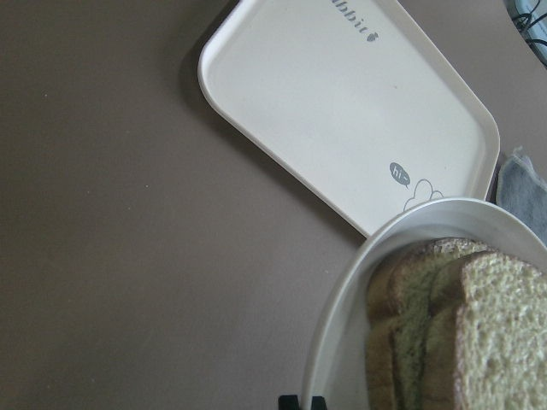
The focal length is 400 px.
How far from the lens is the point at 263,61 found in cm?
32.1

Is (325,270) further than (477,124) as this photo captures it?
No

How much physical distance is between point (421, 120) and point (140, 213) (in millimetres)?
300

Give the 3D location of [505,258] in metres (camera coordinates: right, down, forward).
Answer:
(0.108, 0.024, 0.185)

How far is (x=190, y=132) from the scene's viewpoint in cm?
28.3

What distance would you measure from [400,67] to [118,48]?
274 millimetres

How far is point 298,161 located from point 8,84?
0.201 meters

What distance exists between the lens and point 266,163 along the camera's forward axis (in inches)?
12.26

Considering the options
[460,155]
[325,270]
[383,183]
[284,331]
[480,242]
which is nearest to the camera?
[480,242]

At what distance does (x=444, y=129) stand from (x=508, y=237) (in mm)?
234

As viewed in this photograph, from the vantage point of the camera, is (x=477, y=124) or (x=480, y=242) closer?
(x=480, y=242)

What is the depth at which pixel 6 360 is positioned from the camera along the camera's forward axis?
21.3cm

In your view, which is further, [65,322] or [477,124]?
[477,124]

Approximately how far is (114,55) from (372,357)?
24.0 centimetres

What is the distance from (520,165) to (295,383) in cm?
38.6

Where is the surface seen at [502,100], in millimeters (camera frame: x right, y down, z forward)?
(287, -135, 499)

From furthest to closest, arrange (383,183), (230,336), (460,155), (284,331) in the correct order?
(460,155)
(383,183)
(284,331)
(230,336)

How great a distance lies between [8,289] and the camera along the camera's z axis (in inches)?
8.57

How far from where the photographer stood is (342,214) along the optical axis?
334 mm

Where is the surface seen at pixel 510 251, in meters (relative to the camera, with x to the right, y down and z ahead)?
(0.138, 0.026, 0.231)

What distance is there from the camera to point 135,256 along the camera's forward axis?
0.831ft

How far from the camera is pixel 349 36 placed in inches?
14.71

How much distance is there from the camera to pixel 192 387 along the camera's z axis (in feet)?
0.857
